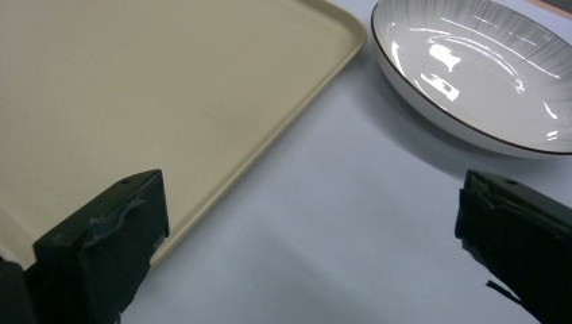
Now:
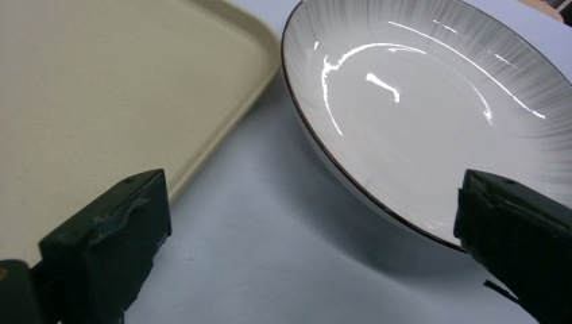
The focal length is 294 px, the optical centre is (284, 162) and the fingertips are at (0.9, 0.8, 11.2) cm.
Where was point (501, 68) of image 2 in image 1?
[533, 52]
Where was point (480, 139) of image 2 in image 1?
[514, 103]
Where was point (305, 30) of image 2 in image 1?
[382, 20]
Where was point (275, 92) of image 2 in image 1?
[361, 59]
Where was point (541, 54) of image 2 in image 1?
[564, 41]
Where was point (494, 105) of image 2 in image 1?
[527, 80]
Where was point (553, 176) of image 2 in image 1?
out of view
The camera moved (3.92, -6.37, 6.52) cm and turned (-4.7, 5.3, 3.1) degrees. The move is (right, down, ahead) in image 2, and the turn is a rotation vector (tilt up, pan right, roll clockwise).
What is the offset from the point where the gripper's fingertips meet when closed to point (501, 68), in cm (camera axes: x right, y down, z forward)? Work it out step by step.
Match in image 1: (533, 52)
Lens distortion: small
Corrected for the turn = (533, 52) rotated by (4.7, -5.3, -3.1) degrees = (491, 20)
Shift in y = 20 - 68 = -48 px
Pixels from centre = 20 - 162 = -142 px
Depth = (focal length * move down - pixels from centre * move ahead) / shift = (294 * (-6.37) - (-142) * 6.52) / (-48) = (-1872.78 - (-925.84)) / (-48) = -946.94 / (-48) = 19.7 cm
Right of the camera ~ 14.7 cm
Down from the camera ~ -6.4 cm
Offset = (right, down, depth) - fingertips = (14.7, -6.4, 19.7) - (0.9, 0.8, 11.2) = (13.8, -7.2, 8.5) cm
Is that point where the fingertips would close? no
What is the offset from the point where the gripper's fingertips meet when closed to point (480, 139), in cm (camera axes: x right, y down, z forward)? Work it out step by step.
Match in image 1: (514, 103)
Lens distortion: small
Corrected for the turn = (514, 103) rotated by (4.7, -5.3, -3.1) degrees = (473, 71)
Shift in y = 71 - 139 = -68 px
Pixels from centre = 71 - 162 = -91 px
Depth = (focal length * move down - pixels from centre * move ahead) / shift = (294 * (-6.37) - (-91) * 6.52) / (-68) = (-1872.78 - (-593.32)) / (-68) = -1279.46 / (-68) = 18.8 cm
Right of the camera ~ 12.7 cm
Down from the camera ~ -1.5 cm
Offset = (right, down, depth) - fingertips = (12.7, -1.5, 18.8) - (0.9, 0.8, 11.2) = (11.8, -2.3, 7.6) cm
Is that point where the fingertips would close? no
